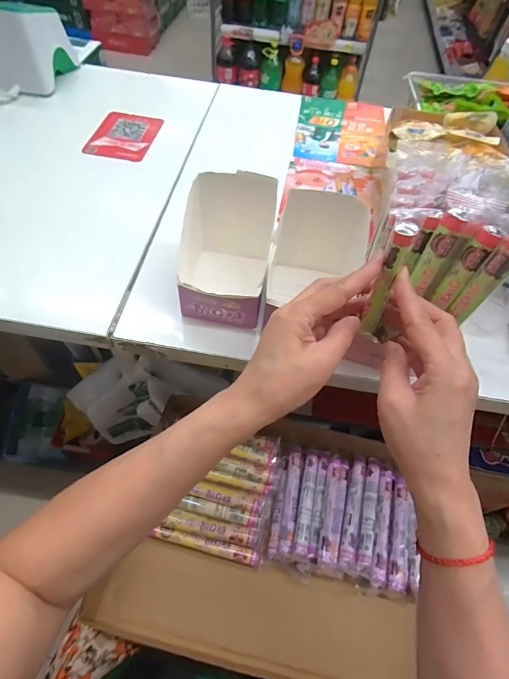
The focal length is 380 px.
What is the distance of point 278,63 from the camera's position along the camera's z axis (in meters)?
1.88

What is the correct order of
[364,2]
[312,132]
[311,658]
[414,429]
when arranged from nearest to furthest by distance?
[414,429] < [311,658] < [312,132] < [364,2]

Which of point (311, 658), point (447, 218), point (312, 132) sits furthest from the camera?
point (312, 132)

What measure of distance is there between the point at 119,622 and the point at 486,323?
21.38 inches

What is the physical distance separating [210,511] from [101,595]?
152mm

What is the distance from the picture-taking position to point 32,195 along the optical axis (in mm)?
525

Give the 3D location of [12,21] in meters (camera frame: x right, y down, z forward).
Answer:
(-0.360, -0.471, 0.559)

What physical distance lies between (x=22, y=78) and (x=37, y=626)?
2.454 feet

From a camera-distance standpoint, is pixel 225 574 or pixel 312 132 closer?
pixel 225 574

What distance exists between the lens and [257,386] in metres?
0.26

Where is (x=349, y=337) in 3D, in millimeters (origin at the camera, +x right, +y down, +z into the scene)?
(71, -2, 283)

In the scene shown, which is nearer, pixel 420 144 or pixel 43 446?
pixel 420 144

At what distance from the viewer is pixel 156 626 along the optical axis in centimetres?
44.1

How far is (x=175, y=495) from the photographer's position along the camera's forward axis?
0.912 feet

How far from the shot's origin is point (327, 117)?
655 millimetres

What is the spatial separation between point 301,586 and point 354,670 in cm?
9.8

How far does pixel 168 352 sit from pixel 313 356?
182 mm

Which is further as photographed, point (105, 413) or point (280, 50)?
point (280, 50)

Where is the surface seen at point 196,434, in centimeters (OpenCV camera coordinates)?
(-4.0, 6.5, 26.0)

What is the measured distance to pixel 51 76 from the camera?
2.074 feet

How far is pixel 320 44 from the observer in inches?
72.55

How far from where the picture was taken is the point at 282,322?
277mm

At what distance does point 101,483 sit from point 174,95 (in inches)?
25.49
